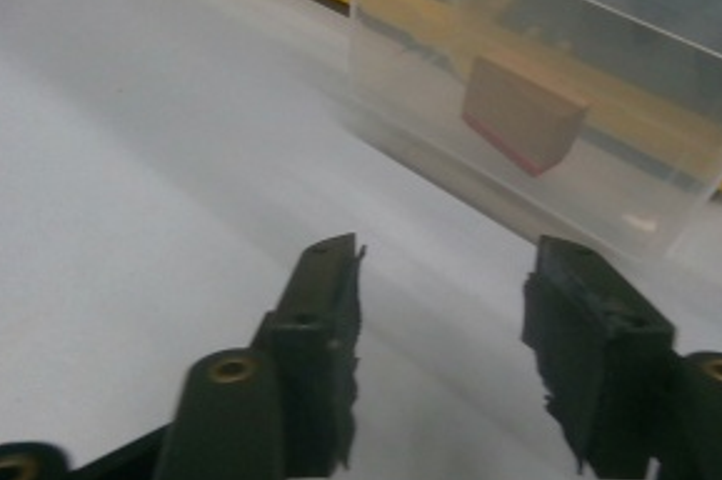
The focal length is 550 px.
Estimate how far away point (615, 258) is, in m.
0.19
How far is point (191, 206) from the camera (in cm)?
17.9
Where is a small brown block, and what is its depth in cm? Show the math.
Location: (523, 108)
Opposite edges: (473, 68), (571, 146)
Apparent size = √((571 − 473)² + (146 − 68)²) = 125 px
Physical size ≈ 3.4 cm
Depth = focal length × physical size ÷ apparent size = 550 × 3.4 ÷ 125 = 15.0 cm
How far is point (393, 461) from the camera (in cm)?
13.4
